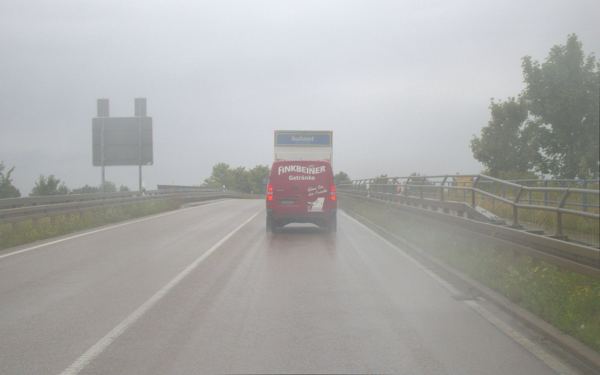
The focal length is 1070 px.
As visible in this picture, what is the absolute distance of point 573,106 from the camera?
37.9 m

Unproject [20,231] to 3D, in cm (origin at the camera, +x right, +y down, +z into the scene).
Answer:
(-636, 108, 2455)

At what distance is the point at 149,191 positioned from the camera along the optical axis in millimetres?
45242

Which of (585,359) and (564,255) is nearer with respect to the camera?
(585,359)

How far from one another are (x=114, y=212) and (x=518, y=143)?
30.5 m

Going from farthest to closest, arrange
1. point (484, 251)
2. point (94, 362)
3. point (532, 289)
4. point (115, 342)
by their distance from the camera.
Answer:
point (484, 251) → point (532, 289) → point (115, 342) → point (94, 362)

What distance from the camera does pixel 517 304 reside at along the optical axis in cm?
1208

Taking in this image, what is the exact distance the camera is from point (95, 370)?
8115 mm

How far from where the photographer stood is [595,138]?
3818cm

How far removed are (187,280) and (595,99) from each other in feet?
87.9

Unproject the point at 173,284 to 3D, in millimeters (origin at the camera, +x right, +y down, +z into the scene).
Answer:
(-1686, 1355, 14465)

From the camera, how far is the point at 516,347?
30.9 feet

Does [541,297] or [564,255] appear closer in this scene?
[541,297]

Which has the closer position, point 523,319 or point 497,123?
point 523,319

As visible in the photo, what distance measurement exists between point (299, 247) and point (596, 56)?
20.4m

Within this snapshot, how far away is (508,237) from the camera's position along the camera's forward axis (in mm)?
15949

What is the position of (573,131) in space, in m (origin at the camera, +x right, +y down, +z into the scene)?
(9.90, -1.88, 38.51)

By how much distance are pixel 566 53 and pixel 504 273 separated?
2655cm

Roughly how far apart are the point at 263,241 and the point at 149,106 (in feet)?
100

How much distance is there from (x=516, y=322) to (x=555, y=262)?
183 centimetres

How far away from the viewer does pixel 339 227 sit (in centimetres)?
2695

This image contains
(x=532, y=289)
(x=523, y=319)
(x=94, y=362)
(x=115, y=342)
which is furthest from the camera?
(x=532, y=289)

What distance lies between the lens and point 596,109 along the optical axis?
126 ft
